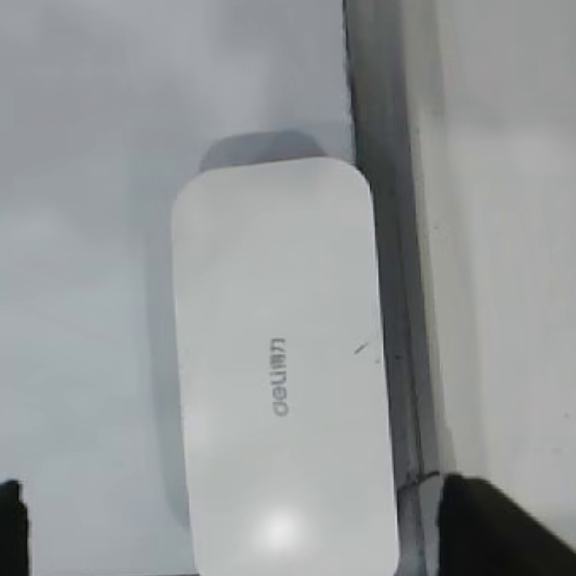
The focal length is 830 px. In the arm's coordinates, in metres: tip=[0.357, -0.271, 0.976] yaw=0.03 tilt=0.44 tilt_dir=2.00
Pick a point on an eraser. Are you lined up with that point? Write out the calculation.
Eraser: pixel (283, 406)
Going straight down, the gripper lands at: (297, 434)
Offset right in the picture: about -0.005 m
Offset up in the picture: about 0.008 m
Picture right, in the arm's axes = (cos(yaw), sin(yaw)) = (cos(0.03), sin(0.03)) = (1.000, 0.030)
Picture up, in the arm's axes = (-sin(yaw), cos(yaw)) = (-0.030, 1.000)
Move = offset right * picture right + offset up * picture up = -0.005 * (1.000, 0.030) + 0.008 * (-0.030, 1.000) = (-0.005, 0.008) m
New position = tip + move = (0.357, -0.271) + (-0.005, 0.008) = (0.352, -0.263) m
Length of the move = sqrt((-0.005)^2 + 0.008^2) = 0.009 m
Lined up (within 0.02 m)? 0.009 < 0.02, so yes
